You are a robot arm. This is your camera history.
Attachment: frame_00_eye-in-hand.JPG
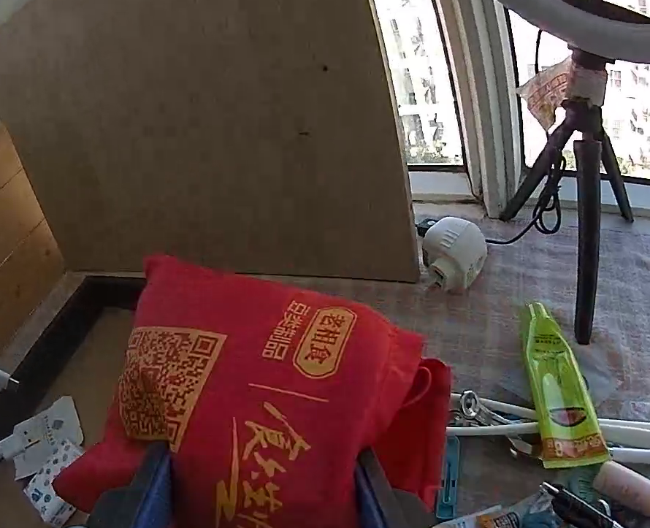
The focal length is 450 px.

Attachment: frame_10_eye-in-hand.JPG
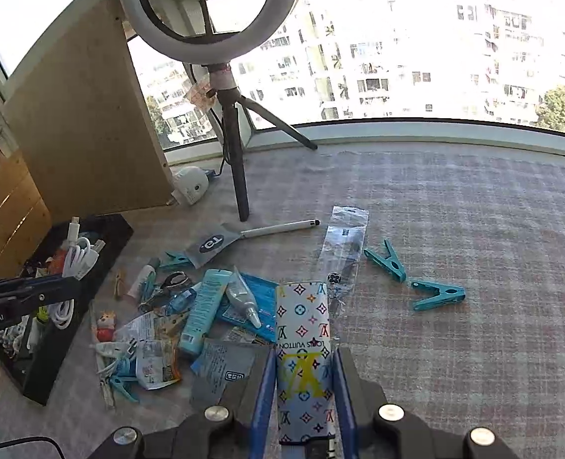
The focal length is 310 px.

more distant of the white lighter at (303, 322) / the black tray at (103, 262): black tray
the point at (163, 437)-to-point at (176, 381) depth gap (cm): 21.8
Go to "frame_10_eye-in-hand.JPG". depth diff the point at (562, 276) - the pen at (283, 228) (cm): -16.6
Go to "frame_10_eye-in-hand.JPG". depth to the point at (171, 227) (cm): 49.0
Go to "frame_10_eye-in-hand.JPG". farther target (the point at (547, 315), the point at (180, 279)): point at (180, 279)
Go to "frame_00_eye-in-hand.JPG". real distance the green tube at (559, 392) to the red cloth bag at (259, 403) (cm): 24.3
